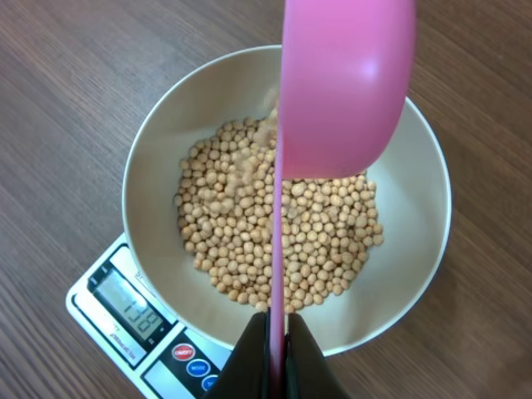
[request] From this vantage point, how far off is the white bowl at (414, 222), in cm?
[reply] The white bowl at (414, 222) sits about 20.5 cm away.
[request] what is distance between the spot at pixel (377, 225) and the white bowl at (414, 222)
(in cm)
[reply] I'd say 3.0 cm.
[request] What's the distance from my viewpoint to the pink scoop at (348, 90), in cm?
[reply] 9.6 cm or so.
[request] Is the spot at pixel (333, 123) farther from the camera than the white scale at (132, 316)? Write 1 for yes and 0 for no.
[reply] 0
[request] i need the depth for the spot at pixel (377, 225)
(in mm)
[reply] I'd estimate 232 mm.
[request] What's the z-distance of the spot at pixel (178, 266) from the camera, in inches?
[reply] I'd say 8.2 in.
